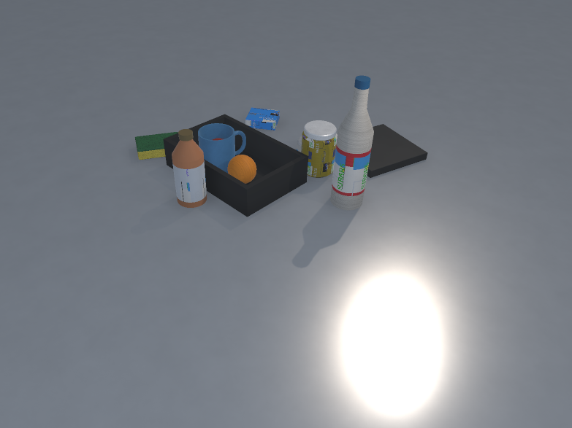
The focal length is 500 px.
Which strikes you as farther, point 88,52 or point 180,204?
point 88,52

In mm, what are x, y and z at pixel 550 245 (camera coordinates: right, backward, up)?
(567, -1070, -67)

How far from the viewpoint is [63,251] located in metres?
1.000

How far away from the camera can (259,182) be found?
108.7 cm

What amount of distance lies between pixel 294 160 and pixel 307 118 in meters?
0.373

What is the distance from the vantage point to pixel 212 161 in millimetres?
1209

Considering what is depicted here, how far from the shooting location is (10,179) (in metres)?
1.192

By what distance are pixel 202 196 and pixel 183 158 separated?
0.365 feet

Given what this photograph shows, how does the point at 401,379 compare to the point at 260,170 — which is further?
the point at 260,170

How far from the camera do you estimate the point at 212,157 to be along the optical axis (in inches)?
47.30

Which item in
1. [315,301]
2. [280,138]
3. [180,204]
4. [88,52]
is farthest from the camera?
[88,52]

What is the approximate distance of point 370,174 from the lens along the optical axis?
1.248 m

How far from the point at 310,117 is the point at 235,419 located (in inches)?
39.05

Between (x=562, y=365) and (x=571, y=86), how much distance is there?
1300 millimetres

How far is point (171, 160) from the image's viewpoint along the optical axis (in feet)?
4.067

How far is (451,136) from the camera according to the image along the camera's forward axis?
1441 mm

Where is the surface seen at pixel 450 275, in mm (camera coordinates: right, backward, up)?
(325, -986, -121)
